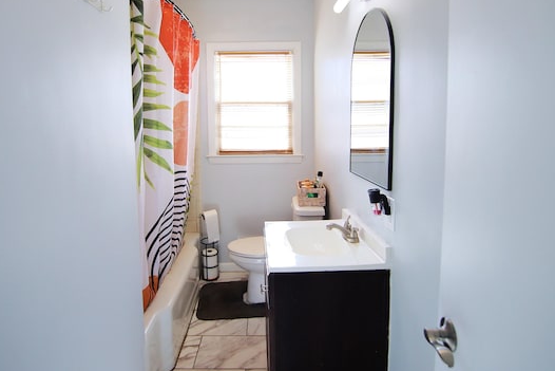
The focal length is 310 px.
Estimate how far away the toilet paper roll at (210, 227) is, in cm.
290.4
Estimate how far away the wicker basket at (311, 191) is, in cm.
247.3
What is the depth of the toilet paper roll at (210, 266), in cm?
298.2
